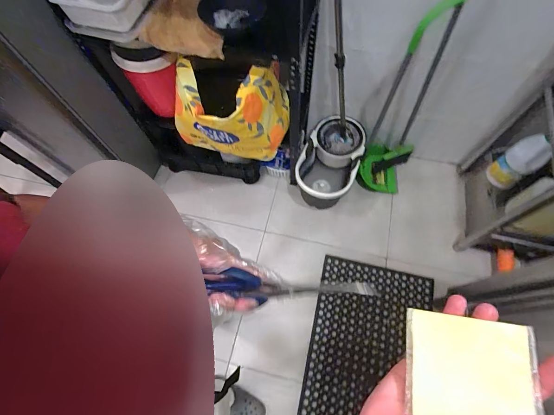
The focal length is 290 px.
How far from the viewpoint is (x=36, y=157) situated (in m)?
1.330

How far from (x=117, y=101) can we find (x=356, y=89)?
1.014 metres

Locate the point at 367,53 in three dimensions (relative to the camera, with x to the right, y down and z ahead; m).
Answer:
(0.349, -0.598, 1.131)

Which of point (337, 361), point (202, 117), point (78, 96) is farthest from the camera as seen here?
point (78, 96)

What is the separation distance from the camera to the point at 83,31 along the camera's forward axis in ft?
2.890

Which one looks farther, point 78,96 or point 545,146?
point 78,96

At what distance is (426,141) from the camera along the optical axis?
1.493 metres

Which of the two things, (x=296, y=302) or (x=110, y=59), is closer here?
(x=110, y=59)

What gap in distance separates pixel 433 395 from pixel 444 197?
4.516ft

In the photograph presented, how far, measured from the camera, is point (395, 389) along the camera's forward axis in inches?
10.35

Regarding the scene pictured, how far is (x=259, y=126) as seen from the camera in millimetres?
1006

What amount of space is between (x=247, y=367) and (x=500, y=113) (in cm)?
151.9

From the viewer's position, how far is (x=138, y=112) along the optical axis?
1.246 meters

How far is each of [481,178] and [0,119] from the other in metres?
2.027

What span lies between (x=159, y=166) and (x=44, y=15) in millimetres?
782

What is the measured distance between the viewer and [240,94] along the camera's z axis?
34.71 inches

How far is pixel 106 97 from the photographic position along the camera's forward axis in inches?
46.36

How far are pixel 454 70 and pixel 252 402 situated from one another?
152.6 cm

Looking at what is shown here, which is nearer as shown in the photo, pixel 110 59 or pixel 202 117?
pixel 202 117

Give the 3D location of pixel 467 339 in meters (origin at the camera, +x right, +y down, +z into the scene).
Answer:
(0.164, 0.113, 0.250)

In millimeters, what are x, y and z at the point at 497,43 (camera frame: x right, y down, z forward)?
(789, -587, 1047)

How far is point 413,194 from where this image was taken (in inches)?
58.09

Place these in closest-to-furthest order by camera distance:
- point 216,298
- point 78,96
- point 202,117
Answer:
point 216,298
point 202,117
point 78,96
